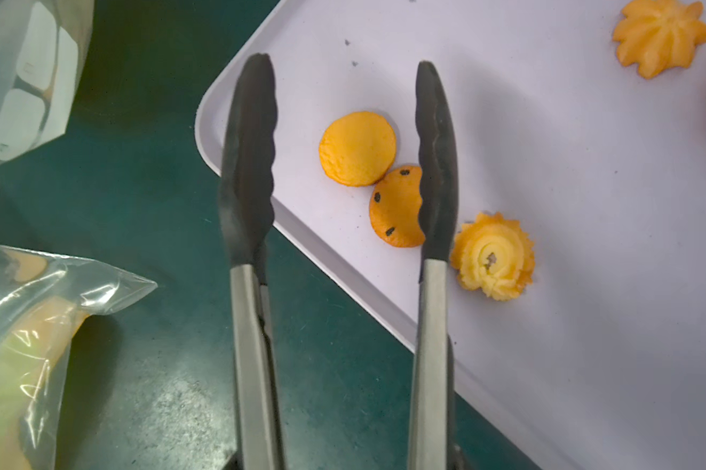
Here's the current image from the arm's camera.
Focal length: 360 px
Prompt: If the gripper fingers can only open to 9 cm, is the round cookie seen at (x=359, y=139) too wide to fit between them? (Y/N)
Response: N

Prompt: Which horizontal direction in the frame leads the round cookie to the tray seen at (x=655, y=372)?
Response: right

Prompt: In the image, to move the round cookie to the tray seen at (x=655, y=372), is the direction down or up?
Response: down

